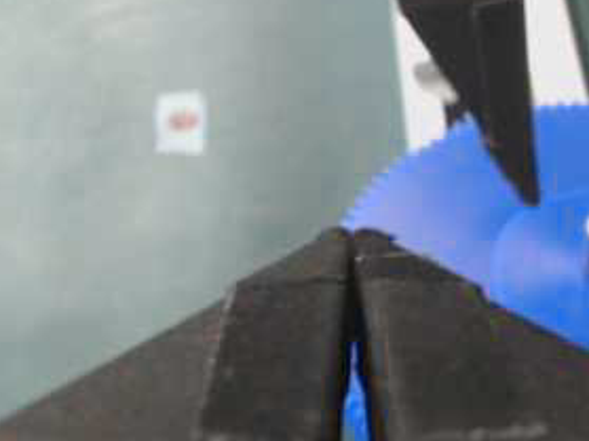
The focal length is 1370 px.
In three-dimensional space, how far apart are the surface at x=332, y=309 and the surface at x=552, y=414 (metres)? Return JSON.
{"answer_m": 0.03}
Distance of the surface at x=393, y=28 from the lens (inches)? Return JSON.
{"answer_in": 20}
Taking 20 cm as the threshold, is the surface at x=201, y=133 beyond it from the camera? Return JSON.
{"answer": true}
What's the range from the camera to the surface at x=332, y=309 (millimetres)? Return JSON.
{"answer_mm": 130}
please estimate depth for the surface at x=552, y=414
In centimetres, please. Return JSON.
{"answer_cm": 10}
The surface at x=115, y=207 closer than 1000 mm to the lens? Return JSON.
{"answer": true}
